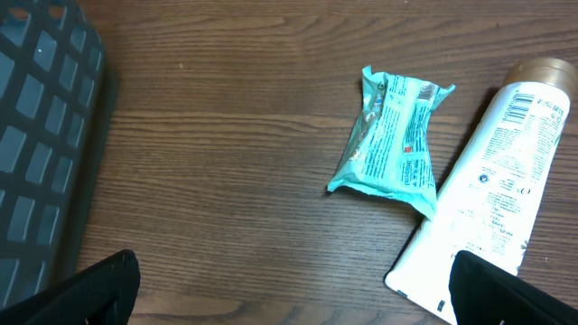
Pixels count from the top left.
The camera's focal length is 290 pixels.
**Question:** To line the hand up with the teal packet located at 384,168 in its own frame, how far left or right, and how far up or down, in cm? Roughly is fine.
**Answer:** 7 cm to the right and 3 cm down.

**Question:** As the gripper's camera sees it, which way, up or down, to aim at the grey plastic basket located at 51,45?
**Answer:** Up.

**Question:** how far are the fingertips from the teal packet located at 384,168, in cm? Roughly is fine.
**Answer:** Around 15 cm.

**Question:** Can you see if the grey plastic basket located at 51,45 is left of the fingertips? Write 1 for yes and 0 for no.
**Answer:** 1

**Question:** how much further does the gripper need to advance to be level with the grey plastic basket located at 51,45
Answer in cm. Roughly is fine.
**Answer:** Around 14 cm.

